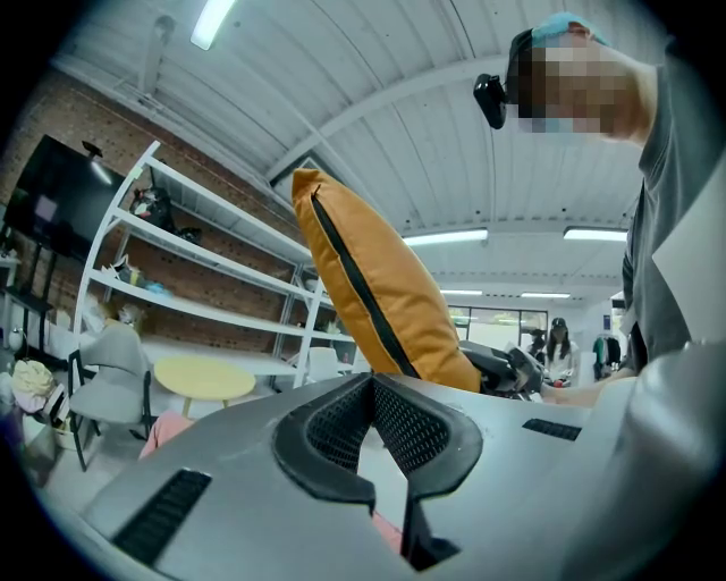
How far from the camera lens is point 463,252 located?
116.66 inches

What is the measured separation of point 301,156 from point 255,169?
0.797 meters

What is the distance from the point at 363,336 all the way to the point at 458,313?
6.286m

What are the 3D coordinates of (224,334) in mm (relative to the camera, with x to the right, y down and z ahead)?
(-1589, 495, 1539)

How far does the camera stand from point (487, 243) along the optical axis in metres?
2.432

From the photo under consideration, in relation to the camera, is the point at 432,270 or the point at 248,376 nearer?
the point at 248,376

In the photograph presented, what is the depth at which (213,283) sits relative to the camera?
4.779ft

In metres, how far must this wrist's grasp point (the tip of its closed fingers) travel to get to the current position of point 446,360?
0.081

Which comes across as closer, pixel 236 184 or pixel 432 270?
pixel 236 184

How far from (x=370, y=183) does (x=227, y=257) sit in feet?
6.162

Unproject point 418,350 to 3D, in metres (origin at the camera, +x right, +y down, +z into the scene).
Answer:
(0.047, 0.057, 0.153)

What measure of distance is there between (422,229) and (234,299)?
2748 millimetres

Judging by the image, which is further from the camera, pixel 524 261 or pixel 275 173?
pixel 524 261

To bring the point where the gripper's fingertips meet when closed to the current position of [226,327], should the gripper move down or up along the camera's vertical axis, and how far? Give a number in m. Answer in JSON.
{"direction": "down", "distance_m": 0.368}

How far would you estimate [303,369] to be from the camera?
1704 millimetres

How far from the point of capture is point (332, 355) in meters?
2.120

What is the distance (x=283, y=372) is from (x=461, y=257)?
3.481 m

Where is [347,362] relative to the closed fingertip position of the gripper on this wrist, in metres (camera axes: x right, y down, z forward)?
(-0.321, 1.082, 2.421)

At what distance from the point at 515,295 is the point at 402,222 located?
15.703 ft

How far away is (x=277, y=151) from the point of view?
1.556m

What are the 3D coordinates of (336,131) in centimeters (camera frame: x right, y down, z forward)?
(-27.5, -138.6, 116.9)

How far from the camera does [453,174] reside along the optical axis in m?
1.523

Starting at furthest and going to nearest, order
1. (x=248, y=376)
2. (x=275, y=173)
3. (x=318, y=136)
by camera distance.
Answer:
(x=275, y=173), (x=318, y=136), (x=248, y=376)

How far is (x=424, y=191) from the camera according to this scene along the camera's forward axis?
6.108 feet

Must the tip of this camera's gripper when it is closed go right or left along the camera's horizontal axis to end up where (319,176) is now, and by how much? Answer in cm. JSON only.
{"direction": "left", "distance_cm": 7.3}

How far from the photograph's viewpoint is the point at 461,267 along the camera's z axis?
11.580 ft

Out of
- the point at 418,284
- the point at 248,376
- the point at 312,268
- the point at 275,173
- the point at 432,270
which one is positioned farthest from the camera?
the point at 432,270
